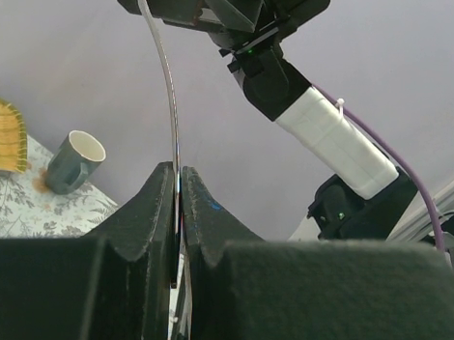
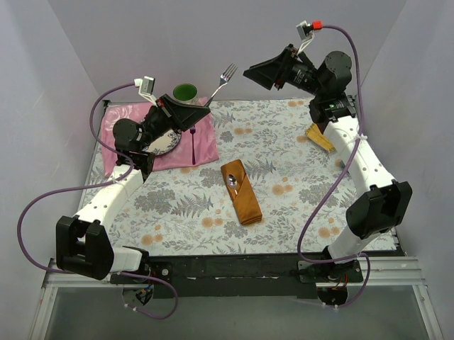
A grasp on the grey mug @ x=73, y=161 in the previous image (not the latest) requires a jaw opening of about 7.5 cm.
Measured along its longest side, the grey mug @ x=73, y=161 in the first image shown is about 13.0 cm.
